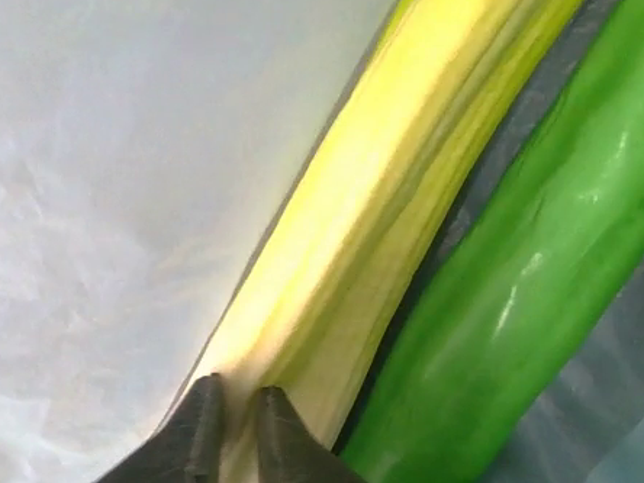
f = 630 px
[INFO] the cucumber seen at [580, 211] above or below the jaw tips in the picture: Above.
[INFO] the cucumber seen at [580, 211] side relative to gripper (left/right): Right.
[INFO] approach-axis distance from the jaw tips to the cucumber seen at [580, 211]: 2.1 centimetres.
